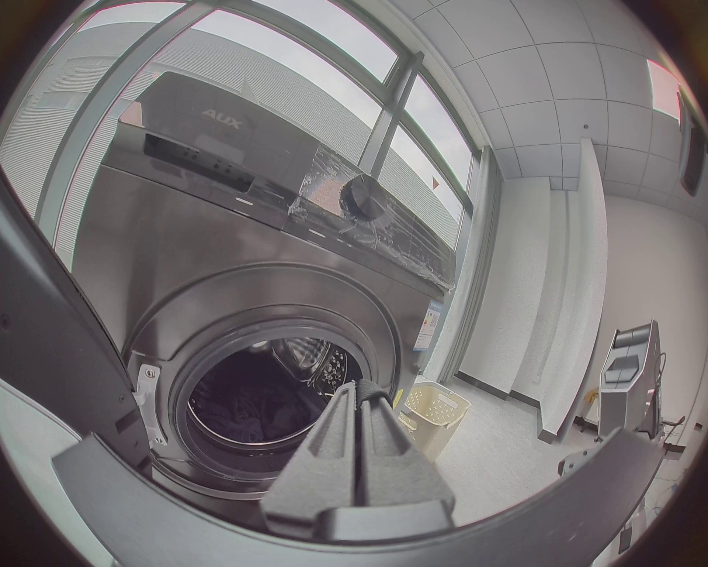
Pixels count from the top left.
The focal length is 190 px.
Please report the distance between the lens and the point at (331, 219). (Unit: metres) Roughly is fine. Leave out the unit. 0.21
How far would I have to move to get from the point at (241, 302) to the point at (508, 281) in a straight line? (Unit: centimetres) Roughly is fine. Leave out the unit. 262
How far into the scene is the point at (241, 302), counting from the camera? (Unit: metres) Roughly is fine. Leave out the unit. 0.18
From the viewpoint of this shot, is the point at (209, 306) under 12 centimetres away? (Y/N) N
